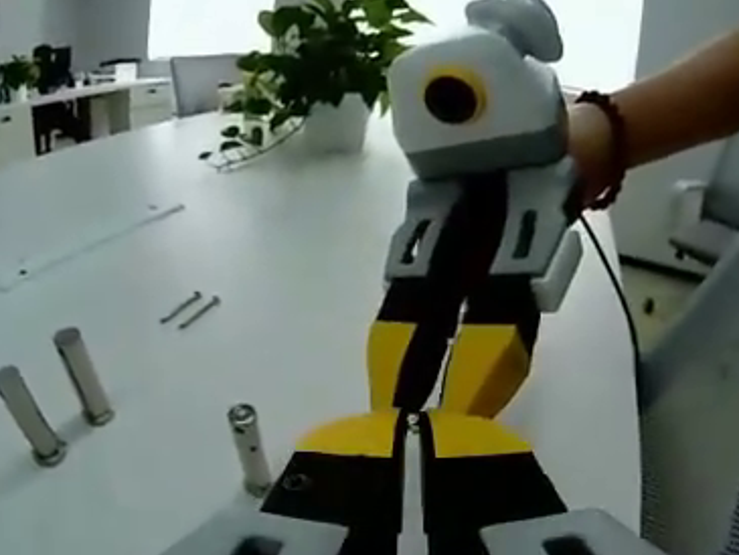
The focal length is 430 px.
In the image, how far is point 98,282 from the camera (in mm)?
376

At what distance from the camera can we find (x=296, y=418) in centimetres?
26.6

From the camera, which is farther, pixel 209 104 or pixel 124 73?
pixel 124 73

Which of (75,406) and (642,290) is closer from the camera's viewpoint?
(75,406)

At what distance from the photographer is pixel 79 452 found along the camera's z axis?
0.209 metres

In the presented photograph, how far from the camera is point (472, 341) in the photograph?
143mm

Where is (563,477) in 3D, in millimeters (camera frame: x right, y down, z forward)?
(114, 126, 223)

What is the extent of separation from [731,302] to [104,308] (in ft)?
1.722

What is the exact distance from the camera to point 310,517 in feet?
0.222

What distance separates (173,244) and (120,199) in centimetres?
20.3

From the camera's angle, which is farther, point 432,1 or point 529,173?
point 432,1

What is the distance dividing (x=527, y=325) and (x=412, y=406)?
4.9 centimetres

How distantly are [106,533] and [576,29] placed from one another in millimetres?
2614

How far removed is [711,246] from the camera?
1.314 meters

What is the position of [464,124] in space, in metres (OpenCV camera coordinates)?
(0.039, -0.063, 0.167)

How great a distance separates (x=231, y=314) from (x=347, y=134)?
594 millimetres

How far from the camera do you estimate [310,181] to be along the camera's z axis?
2.262ft

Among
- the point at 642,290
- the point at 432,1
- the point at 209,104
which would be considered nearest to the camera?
the point at 209,104

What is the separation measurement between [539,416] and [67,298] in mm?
423

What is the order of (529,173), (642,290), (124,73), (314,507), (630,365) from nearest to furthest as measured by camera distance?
(314,507), (529,173), (630,365), (642,290), (124,73)

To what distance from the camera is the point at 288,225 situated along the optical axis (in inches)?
20.92

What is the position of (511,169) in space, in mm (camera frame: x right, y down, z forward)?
(63, -48, 180)

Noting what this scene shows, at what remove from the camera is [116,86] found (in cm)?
265.2
